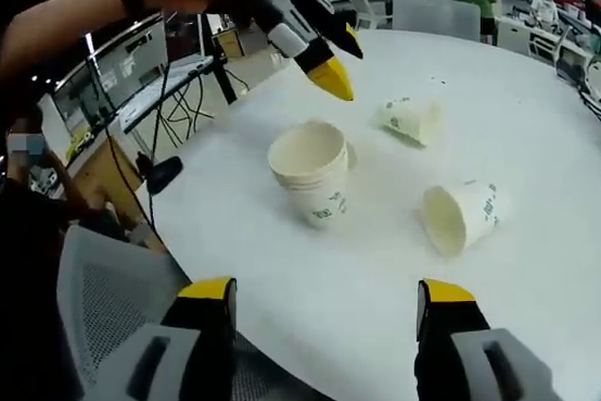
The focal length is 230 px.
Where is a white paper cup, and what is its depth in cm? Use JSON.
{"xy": [308, 158], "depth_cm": 22.6}
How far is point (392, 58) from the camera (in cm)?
62.8
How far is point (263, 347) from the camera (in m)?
0.17
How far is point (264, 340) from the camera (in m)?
0.17
